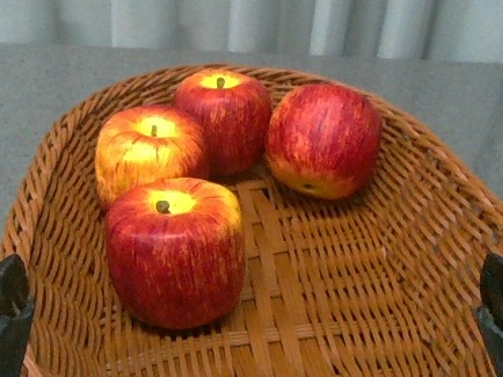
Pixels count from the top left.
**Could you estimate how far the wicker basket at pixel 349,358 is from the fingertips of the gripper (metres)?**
0.180

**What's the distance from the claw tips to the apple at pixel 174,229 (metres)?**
0.136

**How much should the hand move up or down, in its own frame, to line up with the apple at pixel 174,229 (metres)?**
down by 0.079

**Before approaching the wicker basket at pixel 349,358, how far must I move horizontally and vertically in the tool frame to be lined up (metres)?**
right by 0.063, down by 0.141

